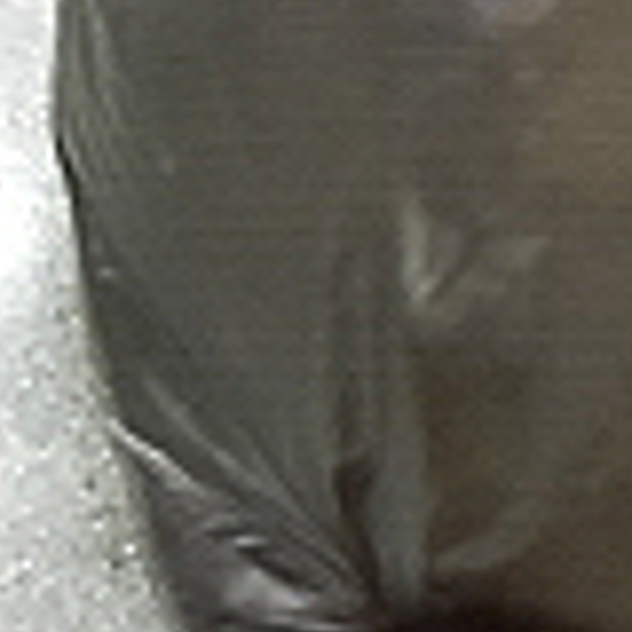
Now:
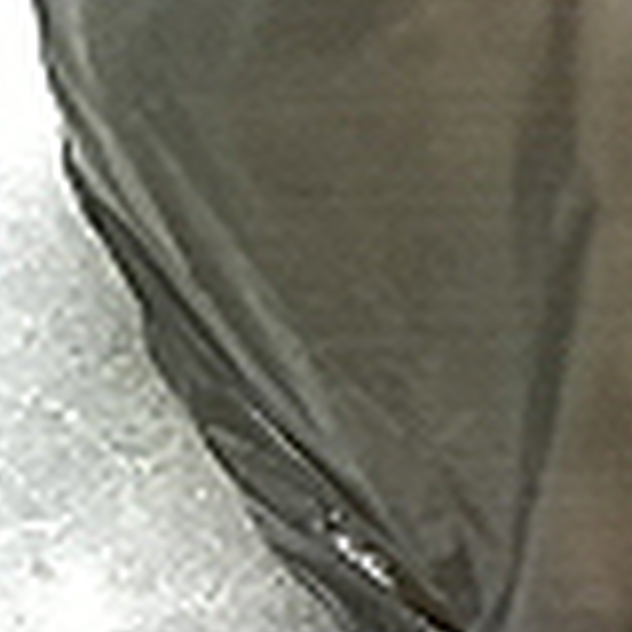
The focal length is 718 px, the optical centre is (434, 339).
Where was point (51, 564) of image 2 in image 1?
out of view
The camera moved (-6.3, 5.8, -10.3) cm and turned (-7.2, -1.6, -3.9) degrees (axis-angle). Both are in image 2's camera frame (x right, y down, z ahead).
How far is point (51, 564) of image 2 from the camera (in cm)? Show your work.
In image 1: out of view, so can't triangulate
Depth: about 19.9 cm
